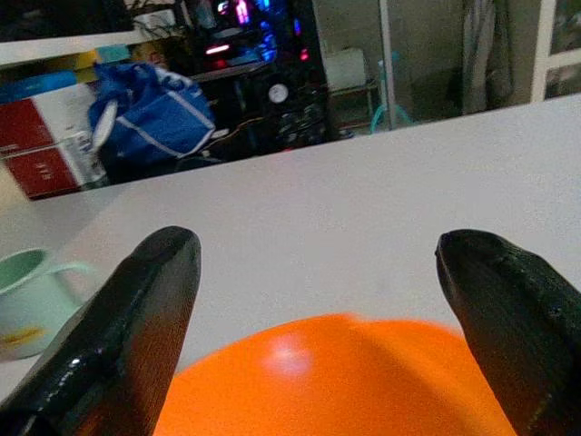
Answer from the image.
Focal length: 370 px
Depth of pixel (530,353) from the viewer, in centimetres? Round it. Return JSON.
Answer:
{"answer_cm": 7}
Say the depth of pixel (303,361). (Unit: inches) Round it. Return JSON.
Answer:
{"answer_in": 8}
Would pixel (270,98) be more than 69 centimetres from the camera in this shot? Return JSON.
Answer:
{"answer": true}
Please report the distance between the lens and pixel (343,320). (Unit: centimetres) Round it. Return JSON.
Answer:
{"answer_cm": 20}
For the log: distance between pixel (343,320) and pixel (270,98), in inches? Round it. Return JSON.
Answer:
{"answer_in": 32}
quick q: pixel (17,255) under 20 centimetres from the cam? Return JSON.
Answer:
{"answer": false}
